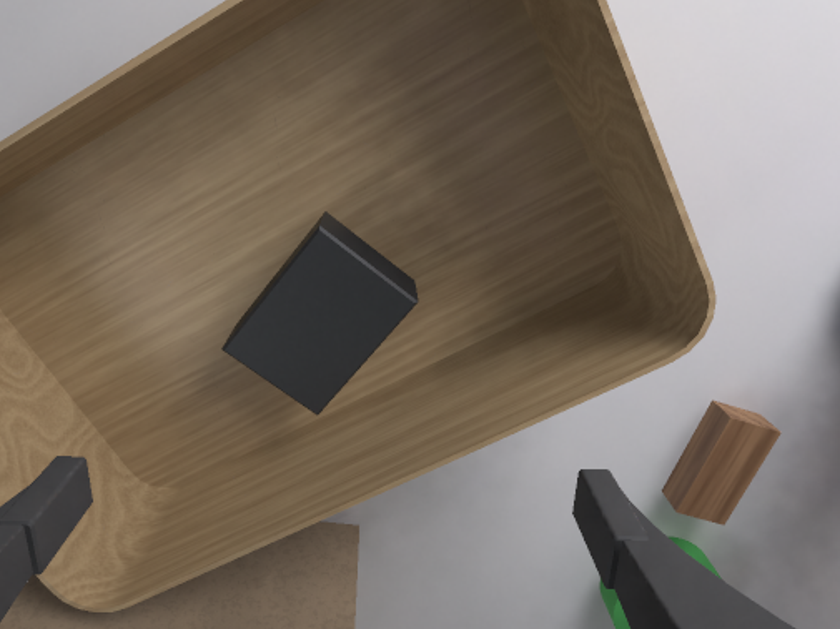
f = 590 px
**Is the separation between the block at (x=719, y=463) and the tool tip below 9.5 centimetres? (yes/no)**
no

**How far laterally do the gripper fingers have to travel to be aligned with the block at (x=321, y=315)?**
1.3 centimetres left

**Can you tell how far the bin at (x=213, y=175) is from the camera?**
24.0 centimetres

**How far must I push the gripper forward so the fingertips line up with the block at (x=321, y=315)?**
10.4 centimetres

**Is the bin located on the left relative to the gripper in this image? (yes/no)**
yes

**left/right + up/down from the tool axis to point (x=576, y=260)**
9.2 centimetres right and 1.4 centimetres up

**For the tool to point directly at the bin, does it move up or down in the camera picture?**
up

